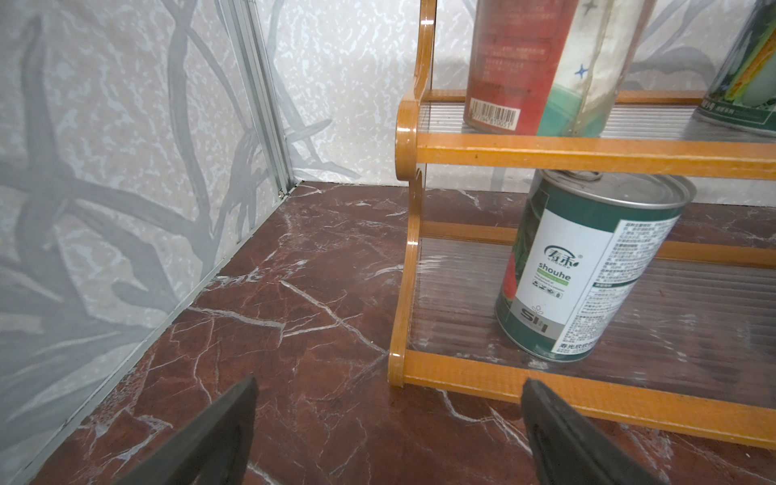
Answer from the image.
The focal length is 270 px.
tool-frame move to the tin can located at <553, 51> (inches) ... right by 3.0, up by 4.1 and forward by 3.3
